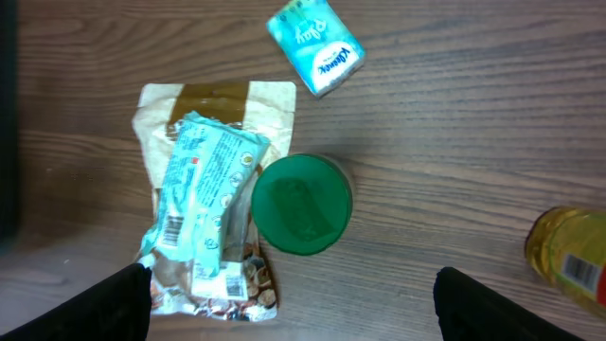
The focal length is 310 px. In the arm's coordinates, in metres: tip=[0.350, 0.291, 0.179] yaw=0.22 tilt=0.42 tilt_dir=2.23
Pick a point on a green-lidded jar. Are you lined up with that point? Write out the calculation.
Green-lidded jar: at (301, 208)
Spot straight below the gripper: (331, 217)
Offset right in the image ≈ -0.019 m
Offset up in the image ≈ 0.004 m
Image right, in the arm's axes = (cos(yaw), sin(yaw)) = (cos(0.22), sin(0.22)) = (0.976, 0.218)
Image up, in the arm's axes = (-sin(yaw), cos(yaw)) = (-0.218, 0.976)
Move = offset right × image right + offset up × image up = -0.019 × (0.976, 0.218) + 0.004 × (-0.218, 0.976) = (-0.019, 0.000) m
Target = tip + move = (0.350, 0.291) + (-0.019, 0.000) = (0.331, 0.291) m
Length of the move = √((-0.019)² + 0.000²) = 0.019 m
Lined up (within 0.02 m)? 0.019 < 0.02, so yes
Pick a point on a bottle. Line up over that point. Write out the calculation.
Bottle: at (566, 237)
Spot straight below the gripper: (331, 217)
Offset right in the image ≈ 0.156 m
Offset up in the image ≈ -0.016 m
Image right, in the arm's axes = (cos(yaw), sin(yaw)) = (cos(0.22), sin(0.22)) = (0.976, 0.218)
Image up, in the arm's axes = (-sin(yaw), cos(yaw)) = (-0.218, 0.976)
Move = offset right × image right + offset up × image up = 0.156 × (0.976, 0.218) + (-0.016) × (-0.218, 0.976) = (0.156, 0.018) m
Target = tip + move = (0.350, 0.291) + (0.156, 0.018) = (0.506, 0.309) m
Length of the move = √(0.156² + 0.018²) = 0.157 m
Lined up before the move (within 0.02 m)? 0.157 ≥ 0.02, so no
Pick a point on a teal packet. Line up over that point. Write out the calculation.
Teal packet: at (320, 46)
Spot straight below the gripper: (331, 217)
Offset right in the image ≈ -0.015 m
Offset up in the image ≈ 0.125 m
Image right, in the arm's axes = (cos(yaw), sin(yaw)) = (cos(0.22), sin(0.22)) = (0.976, 0.218)
Image up, in the arm's axes = (-sin(yaw), cos(yaw)) = (-0.218, 0.976)
Move = offset right × image right + offset up × image up = -0.015 × (0.976, 0.218) + 0.125 × (-0.218, 0.976) = (-0.042, 0.119) m
Target = tip + move = (0.350, 0.291) + (-0.042, 0.119) = (0.308, 0.410) m
Length of the move = √((-0.042)² + 0.119²) = 0.126 m
Lined up before the move (within 0.02 m)? 0.126 ≥ 0.02, so no
